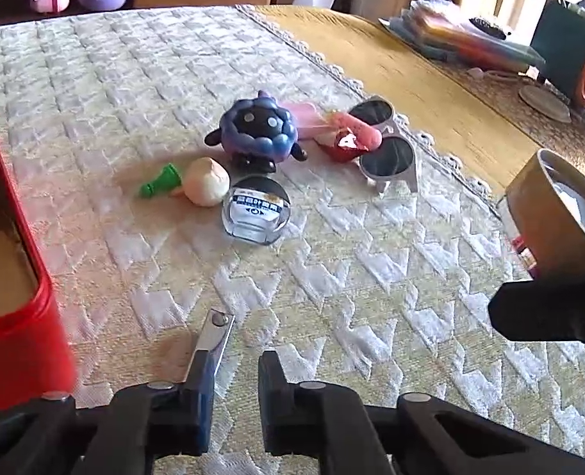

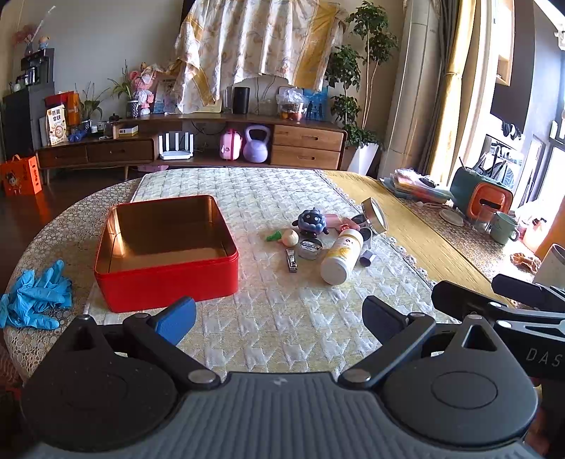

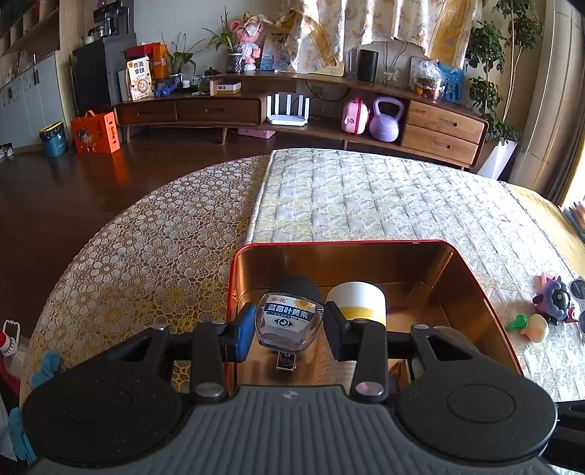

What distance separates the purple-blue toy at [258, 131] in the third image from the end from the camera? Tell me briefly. Around 29.4 centimeters.
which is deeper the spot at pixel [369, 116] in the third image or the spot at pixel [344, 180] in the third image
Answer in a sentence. The spot at pixel [369, 116] in the third image is more distant.
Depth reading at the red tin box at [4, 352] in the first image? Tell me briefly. 13.6 centimeters or so.
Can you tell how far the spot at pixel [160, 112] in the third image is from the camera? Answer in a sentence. I'd estimate 154.3 centimeters.
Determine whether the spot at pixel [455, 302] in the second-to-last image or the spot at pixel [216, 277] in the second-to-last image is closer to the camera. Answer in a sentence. The spot at pixel [455, 302] in the second-to-last image is nearer.
